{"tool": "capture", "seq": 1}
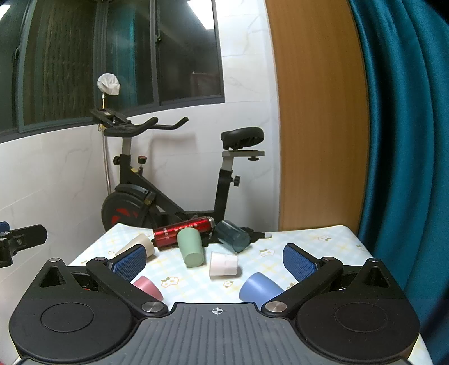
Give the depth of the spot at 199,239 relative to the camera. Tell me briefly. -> Looks like 54.6cm.
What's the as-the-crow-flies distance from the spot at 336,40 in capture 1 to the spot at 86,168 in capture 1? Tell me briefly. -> Approximately 141.8cm.
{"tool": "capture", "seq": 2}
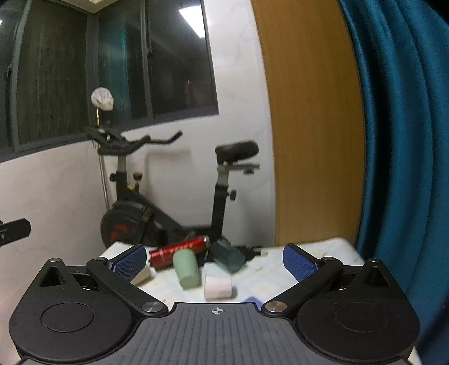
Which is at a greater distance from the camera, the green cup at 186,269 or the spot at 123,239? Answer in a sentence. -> It's the spot at 123,239.
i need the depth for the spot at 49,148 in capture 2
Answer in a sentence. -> It's about 87.8cm away.
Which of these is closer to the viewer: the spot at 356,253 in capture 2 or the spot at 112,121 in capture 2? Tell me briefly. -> Looks like the spot at 356,253 in capture 2.
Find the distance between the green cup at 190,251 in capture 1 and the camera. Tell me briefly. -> About 50.1cm.
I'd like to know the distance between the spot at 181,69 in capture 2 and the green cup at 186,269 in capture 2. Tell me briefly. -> 120.2cm or so.
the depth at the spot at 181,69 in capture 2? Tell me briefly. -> Estimated at 116.1cm.
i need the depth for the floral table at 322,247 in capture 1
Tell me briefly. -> Depth: 52.3cm.
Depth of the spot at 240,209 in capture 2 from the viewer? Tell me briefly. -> Approximately 124.7cm.
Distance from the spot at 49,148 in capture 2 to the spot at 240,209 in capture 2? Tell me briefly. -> About 119.3cm.
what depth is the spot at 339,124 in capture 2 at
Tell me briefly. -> About 50.8cm.
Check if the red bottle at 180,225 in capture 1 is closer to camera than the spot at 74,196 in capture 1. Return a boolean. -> true
